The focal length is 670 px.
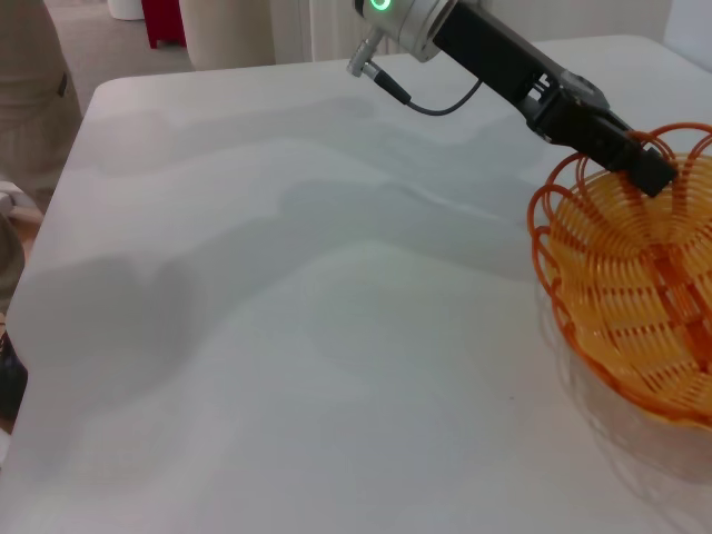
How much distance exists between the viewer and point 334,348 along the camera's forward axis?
0.341 meters

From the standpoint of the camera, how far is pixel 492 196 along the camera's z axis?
1.516 feet

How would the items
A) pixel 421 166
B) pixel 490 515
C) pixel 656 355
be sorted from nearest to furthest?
pixel 490 515 < pixel 656 355 < pixel 421 166

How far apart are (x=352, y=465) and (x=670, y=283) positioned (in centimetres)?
19.4

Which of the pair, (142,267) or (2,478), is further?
(142,267)

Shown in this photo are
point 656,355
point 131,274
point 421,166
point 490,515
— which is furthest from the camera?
point 421,166

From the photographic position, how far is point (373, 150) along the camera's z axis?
0.523 meters

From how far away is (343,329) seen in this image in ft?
1.157

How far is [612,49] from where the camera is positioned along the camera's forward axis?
70.0 centimetres

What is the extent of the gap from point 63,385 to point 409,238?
0.693 feet

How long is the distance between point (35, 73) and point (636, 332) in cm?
94.9

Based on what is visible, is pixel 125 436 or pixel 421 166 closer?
pixel 125 436

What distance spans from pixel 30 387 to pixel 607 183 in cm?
31.1

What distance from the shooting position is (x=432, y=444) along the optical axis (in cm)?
29.1

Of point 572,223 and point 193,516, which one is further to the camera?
point 572,223

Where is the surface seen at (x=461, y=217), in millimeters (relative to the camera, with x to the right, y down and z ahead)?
(64, -33, 440)

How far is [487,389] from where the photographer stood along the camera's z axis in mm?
315

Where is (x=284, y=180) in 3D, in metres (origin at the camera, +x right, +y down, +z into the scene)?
(-0.057, -0.064, 0.488)

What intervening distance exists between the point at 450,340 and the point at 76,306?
205 mm

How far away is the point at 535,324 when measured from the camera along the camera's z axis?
35.2cm

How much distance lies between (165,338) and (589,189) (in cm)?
23.9

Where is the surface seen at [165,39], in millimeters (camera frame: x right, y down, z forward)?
(-720, -833, 2471)

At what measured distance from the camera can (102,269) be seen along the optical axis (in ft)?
1.319
